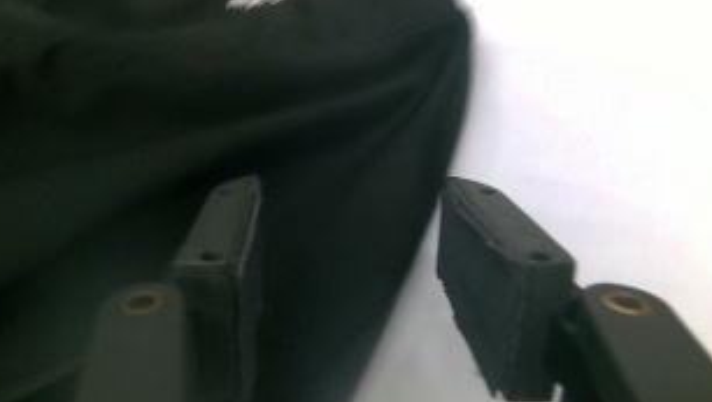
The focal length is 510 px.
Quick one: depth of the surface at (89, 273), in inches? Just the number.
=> 5.1
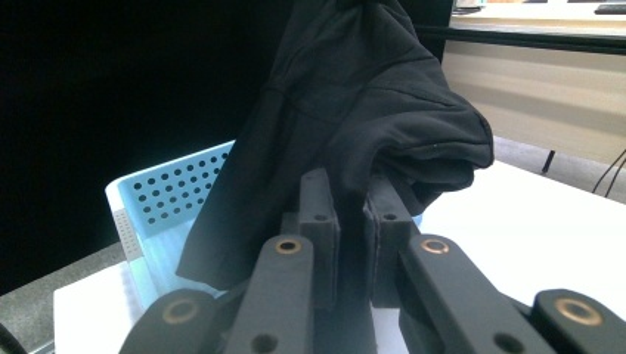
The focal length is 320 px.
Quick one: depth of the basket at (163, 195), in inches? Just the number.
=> 14.9
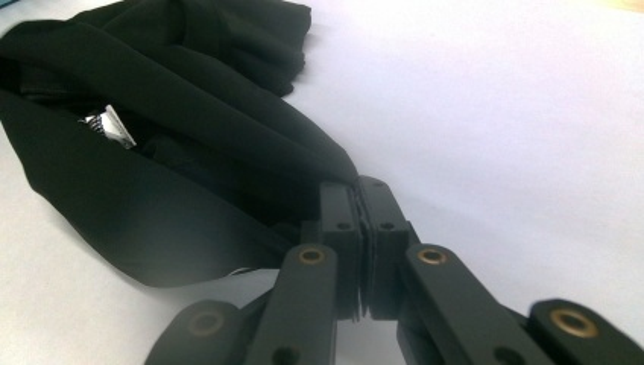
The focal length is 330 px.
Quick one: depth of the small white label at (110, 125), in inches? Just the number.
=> 6.5
